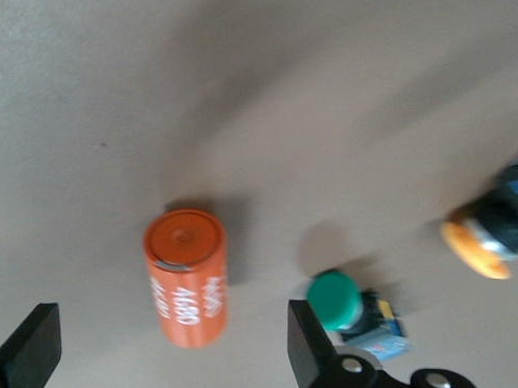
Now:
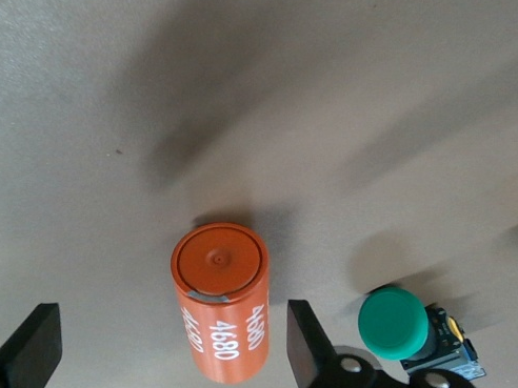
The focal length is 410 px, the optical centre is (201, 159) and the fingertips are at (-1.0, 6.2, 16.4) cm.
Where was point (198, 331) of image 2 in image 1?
[164, 298]
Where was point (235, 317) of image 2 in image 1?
[194, 284]
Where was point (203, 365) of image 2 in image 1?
[169, 331]
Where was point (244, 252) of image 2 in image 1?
[204, 232]
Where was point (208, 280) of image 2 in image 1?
[173, 253]
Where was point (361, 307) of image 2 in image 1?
[308, 289]
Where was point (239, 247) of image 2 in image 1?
[200, 228]
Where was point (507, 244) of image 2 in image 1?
[427, 236]
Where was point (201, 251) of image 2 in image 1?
[169, 231]
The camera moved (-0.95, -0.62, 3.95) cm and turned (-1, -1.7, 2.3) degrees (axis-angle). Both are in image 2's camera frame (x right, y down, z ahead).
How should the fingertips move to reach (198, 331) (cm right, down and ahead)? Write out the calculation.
Match in image 1: (164, 298)
Lens distortion: small
Corrected for the turn = (164, 298) rotated by (1, 1.7, -2.3) degrees = (182, 291)
Disparity in y = 291 - 331 = -40 px
Pixels from centre = 291 - 159 = 132 px
Depth = (focal length * move down - pixels from centre * move ahead) / disparity = (410 * (-0.62) - 132 * 3.95) / (-40) = (-254.2 - 521.4) / (-40) = -775.6 / (-40) = 19.4 cm
Right of the camera = (x - centre x) * depth / focal length = (198 - 201) * 19.4 / 410 = -0.1 cm
Down from the camera = (y - centre y) * depth / focal length = (331 - 159) * 19.4 / 410 = 8.1 cm
From the fingertips = (right, down, depth) - fingertips = (-0.1, 8.1, 19.4) - (-1.0, 6.2, 16.4) = (0.9, 1.9, 3.0) cm
If I closed now, would that point be between the fingertips? no
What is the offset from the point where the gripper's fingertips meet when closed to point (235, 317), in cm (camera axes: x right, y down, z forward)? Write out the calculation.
Match in image 1: (194, 284)
Lens distortion: small
Corrected for the turn = (194, 284) rotated by (1, 1.7, -2.3) degrees = (211, 276)
Disparity in y = 276 - 317 = -41 px
Pixels from centre = 276 - 159 = 117 px
Depth = (focal length * move down - pixels from centre * move ahead) / disparity = (410 * (-0.62) - 117 * 3.95) / (-41) = (-254.2 - 462.15) / (-41) = -716.35 / (-41) = 17.5 cm
Right of the camera = (x - centre x) * depth / focal length = (235 - 201) * 17.5 / 410 = 1.5 cm
Down from the camera = (y - centre y) * depth / focal length = (317 - 159) * 17.5 / 410 = 6.7 cm
From the fingertips = (right, down, depth) - fingertips = (1.5, 6.7, 17.5) - (-1.0, 6.2, 16.4) = (2.5, 0.5, 1.1) cm
If I closed now, would that point be between the fingertips? maybe
